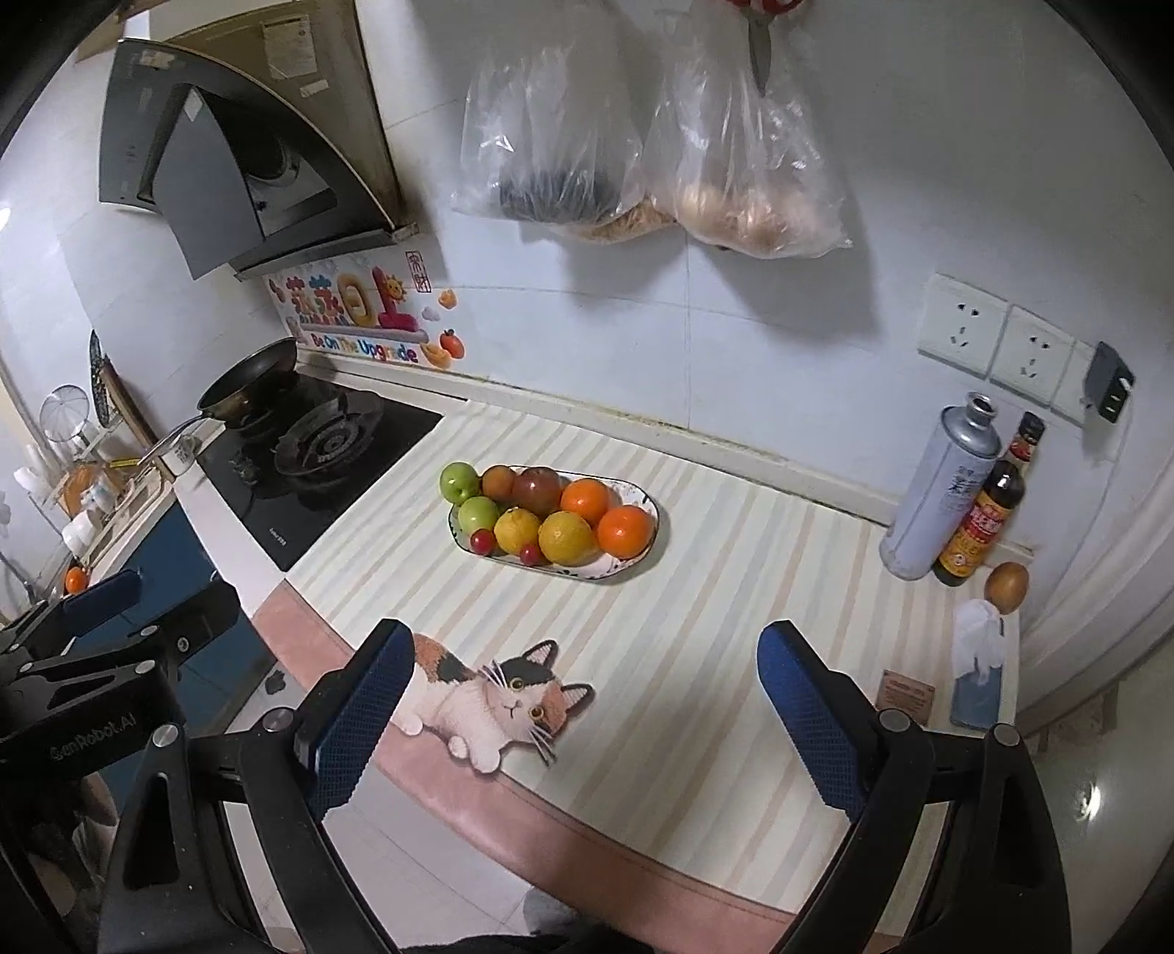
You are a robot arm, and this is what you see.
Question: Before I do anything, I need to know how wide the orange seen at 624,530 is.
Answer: 0.059 m

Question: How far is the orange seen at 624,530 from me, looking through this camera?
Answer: 0.485 m

